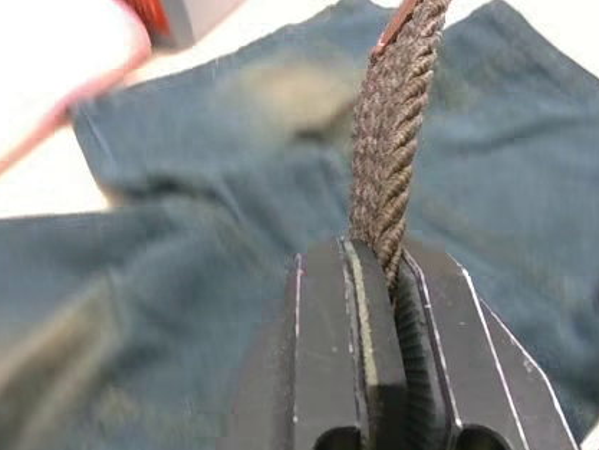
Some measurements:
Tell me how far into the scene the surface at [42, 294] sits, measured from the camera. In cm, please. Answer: It's 33.4 cm away.
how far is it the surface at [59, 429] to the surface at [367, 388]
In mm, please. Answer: Around 245 mm, point to point.
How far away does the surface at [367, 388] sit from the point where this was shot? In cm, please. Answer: About 6.0 cm.
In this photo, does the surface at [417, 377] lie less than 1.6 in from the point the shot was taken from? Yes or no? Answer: No
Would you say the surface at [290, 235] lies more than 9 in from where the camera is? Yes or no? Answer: Yes
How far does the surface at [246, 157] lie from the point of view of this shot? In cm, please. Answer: The camera is 37.2 cm from the surface at [246, 157].
